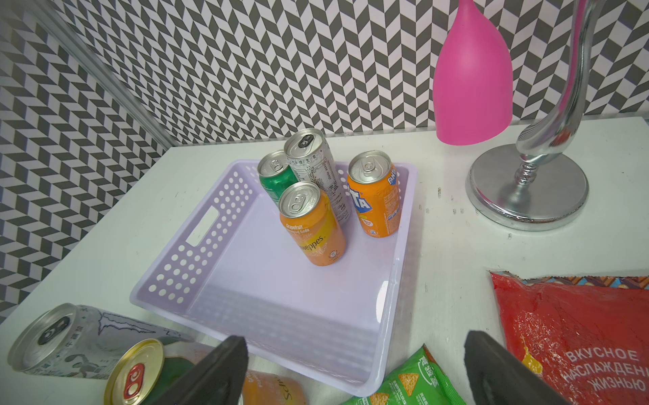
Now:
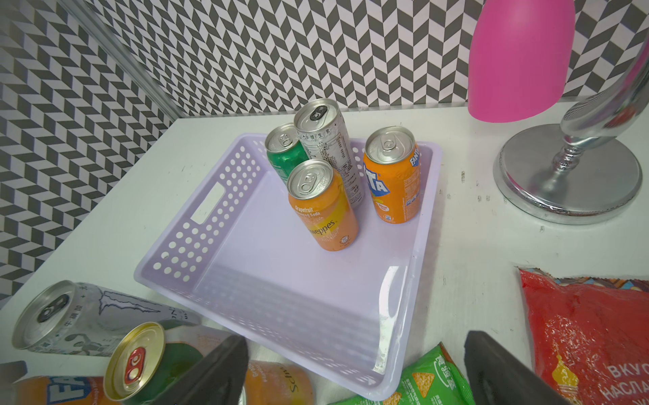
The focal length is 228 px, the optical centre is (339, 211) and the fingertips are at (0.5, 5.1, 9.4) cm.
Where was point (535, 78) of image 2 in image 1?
[485, 108]
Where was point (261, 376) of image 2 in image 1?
[257, 382]
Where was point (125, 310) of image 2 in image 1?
[123, 331]
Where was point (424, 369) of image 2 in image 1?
[409, 370]
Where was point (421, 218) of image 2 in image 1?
[399, 231]
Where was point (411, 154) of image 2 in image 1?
[388, 174]
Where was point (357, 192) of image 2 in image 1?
[344, 210]
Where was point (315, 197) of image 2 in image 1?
[305, 215]
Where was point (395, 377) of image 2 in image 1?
[380, 376]
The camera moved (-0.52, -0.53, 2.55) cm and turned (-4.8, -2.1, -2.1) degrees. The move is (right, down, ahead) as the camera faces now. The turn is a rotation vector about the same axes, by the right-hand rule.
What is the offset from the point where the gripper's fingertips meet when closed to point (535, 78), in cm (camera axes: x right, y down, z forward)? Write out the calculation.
Match in image 1: (485, 108)
Lens distortion: small
Corrected for the turn = (485, 108) rotated by (4.8, 2.1, 2.1) degrees = (508, 87)
Shift in x = 508 - 535 = -27 px
Pixels from centre = 508 - 339 = 169 px
Depth = (focal length * move right - pixels from centre * move ahead) / shift = (228 * (-0.52) - 169 * 2.55) / (-27) = (-118.56 - 430.95) / (-27) = -549.51 / (-27) = 20.4 cm
Right of the camera ≈ 17.6 cm
Down from the camera ≈ -11.3 cm
Offset = (right, down, depth) - fingertips = (17.6, -11.3, 20.4) - (0.5, 5.1, 9.4) = (17.1, -16.4, 11.0) cm
Between the fingers? no
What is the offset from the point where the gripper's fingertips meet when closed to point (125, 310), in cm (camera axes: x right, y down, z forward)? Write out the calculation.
Match in image 1: (123, 331)
Lens distortion: small
Corrected for the turn = (123, 331) rotated by (4.8, 2.1, 2.1) degrees = (142, 297)
Shift in x = 142 - 125 = 17 px
Pixels from centre = 142 - 339 = -197 px
Depth = (focal length * move right - pixels from centre * move ahead) / shift = (228 * (-0.52) - (-197) * 2.55) / 17 = (-118.56 - (-502.35)) / 17 = 383.79 / 17 = 22.6 cm
Right of the camera ≈ -21.5 cm
Down from the camera ≈ 9.2 cm
Offset = (right, down, depth) - fingertips = (-21.5, 9.2, 22.6) - (0.5, 5.1, 9.4) = (-22.0, 4.1, 13.2) cm
Between the fingers? no
